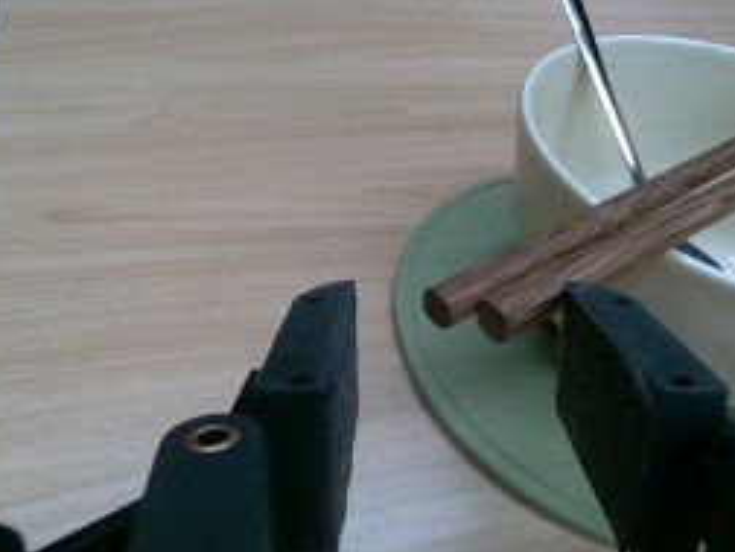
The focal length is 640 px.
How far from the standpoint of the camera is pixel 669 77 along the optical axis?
20.3 centimetres

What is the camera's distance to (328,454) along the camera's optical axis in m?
0.07

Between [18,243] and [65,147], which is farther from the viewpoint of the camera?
[65,147]

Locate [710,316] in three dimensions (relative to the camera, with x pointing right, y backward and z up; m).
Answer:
(0.071, -0.127, -0.008)

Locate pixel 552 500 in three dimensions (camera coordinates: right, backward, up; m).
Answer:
(0.046, -0.154, -0.056)

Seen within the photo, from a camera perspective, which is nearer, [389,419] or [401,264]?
[389,419]

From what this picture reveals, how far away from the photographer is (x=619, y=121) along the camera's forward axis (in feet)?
0.61

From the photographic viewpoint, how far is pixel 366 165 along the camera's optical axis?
254mm

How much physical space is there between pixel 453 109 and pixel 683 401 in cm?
24.2

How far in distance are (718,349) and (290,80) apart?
0.730 feet

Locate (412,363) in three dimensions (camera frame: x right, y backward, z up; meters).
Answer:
(0.013, -0.181, -0.025)

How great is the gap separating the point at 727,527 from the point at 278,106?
0.25 meters

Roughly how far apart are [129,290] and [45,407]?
4.4 cm

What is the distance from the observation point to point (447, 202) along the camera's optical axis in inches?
9.26

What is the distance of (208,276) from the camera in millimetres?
203

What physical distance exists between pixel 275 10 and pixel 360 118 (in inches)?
4.31

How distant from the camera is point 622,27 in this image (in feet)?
1.25

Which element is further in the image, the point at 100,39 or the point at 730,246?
the point at 100,39

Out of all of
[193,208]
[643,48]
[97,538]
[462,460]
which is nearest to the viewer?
[97,538]

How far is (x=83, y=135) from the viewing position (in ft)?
0.82

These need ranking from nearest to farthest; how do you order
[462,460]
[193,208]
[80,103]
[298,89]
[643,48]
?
[462,460] < [643,48] < [193,208] < [80,103] < [298,89]

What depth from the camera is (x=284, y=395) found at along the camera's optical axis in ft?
0.24

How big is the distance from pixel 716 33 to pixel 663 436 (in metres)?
0.41
